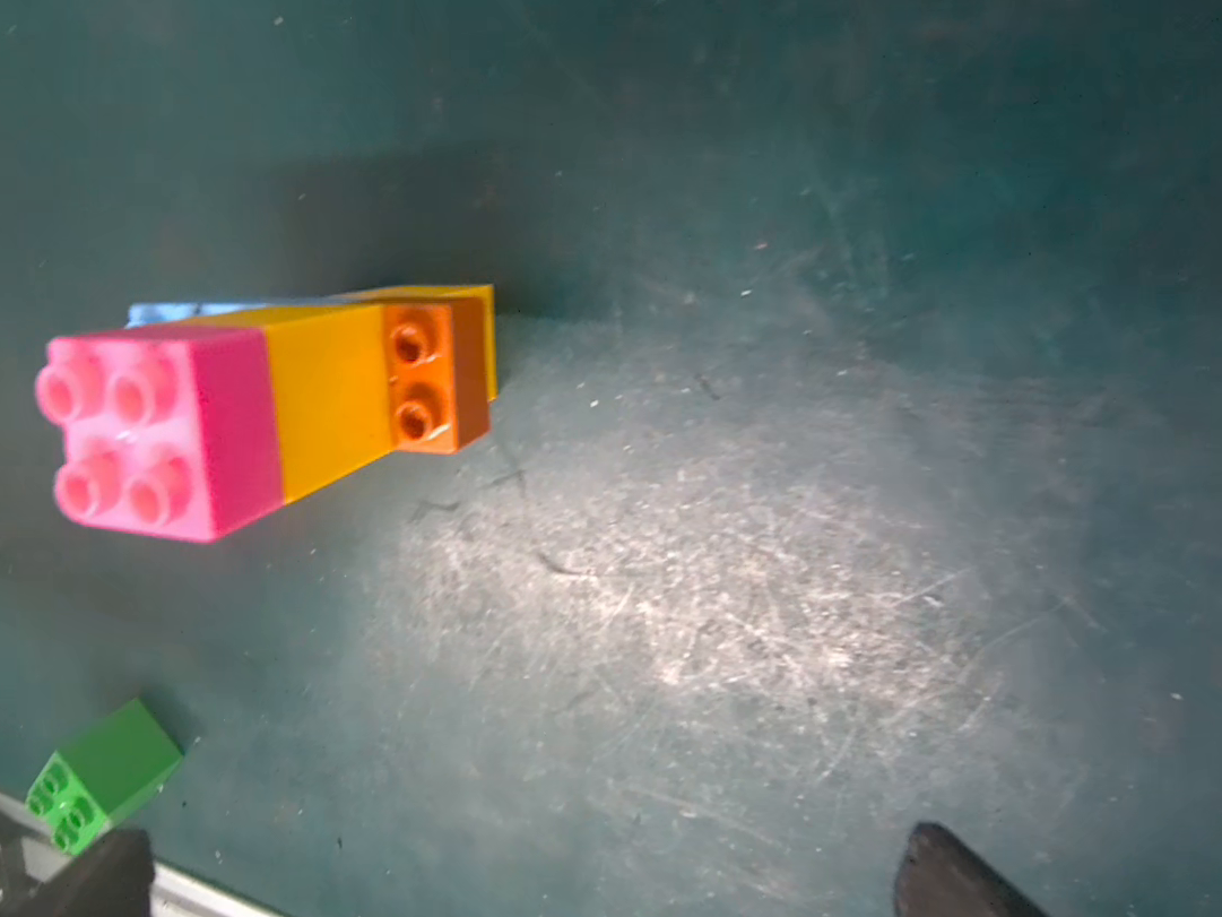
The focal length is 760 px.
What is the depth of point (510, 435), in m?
0.23
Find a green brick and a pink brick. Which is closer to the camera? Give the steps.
Green brick: pixel (98, 779), depth ≈ 30.0 cm
Pink brick: pixel (159, 397), depth ≈ 12.4 cm
Comparison: 12.4 < 30.0
Closer: pink brick
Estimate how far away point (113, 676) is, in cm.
33.2
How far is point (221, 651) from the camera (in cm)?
30.3
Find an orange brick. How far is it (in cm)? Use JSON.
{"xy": [431, 331], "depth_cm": 17.3}
